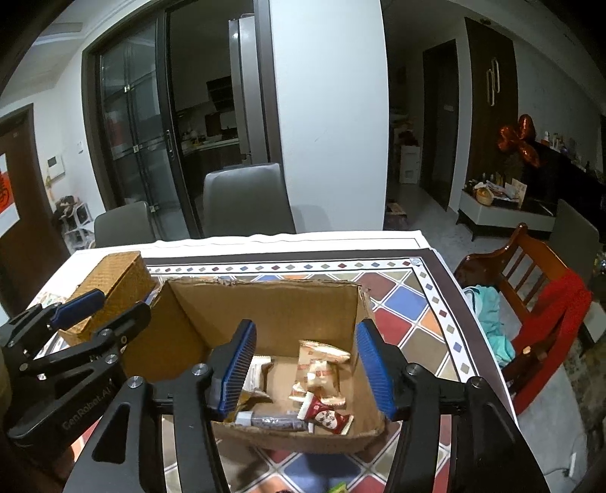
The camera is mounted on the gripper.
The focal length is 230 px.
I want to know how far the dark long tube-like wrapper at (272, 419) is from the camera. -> 22.6 cm.
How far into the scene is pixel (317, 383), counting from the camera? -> 24.5 cm.
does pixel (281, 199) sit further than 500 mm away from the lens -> Yes.
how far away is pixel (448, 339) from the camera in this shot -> 31.6 cm.
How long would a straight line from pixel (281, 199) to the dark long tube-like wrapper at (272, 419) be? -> 87.3 cm.
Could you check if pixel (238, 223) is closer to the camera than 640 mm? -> No.
